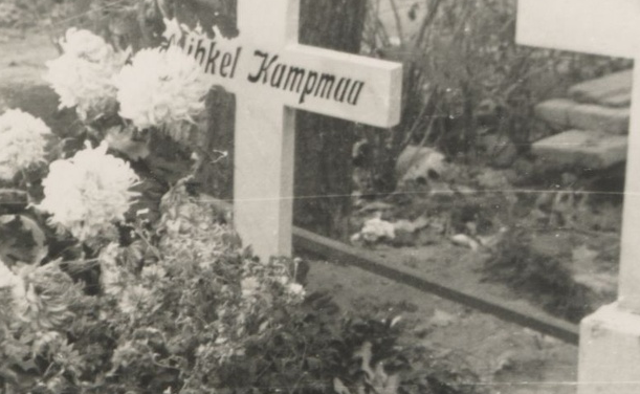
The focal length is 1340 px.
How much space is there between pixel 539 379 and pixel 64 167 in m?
1.22

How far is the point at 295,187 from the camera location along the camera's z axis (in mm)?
3846

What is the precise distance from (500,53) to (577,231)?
2.79 ft

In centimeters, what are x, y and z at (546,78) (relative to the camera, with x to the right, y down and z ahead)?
(77, -41, 463)

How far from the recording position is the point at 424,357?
8.94 feet

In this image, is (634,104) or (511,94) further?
(511,94)

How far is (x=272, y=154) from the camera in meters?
3.09

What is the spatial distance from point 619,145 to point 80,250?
2.20m

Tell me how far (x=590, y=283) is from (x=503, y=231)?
1.06ft

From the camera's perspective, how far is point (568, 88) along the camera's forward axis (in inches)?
183

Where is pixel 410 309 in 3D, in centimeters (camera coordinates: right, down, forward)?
(22, 27, 323)

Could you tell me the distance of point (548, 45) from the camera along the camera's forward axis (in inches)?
110

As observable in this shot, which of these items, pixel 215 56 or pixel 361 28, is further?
pixel 361 28

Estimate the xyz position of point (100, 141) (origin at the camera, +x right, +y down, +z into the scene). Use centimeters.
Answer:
(-47, -12, 286)

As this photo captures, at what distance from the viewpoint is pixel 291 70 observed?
9.78ft

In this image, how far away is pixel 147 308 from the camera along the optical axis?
2.49 meters

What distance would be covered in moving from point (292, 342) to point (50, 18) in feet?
8.33

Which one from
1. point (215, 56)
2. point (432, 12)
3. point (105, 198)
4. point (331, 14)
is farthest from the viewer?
point (432, 12)

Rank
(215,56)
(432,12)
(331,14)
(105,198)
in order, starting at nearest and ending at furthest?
(105,198), (215,56), (331,14), (432,12)

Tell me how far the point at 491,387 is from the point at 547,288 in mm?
994

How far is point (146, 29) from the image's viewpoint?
10.3 ft

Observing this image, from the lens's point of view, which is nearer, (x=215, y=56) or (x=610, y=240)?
(x=215, y=56)

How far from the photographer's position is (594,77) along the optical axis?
476cm
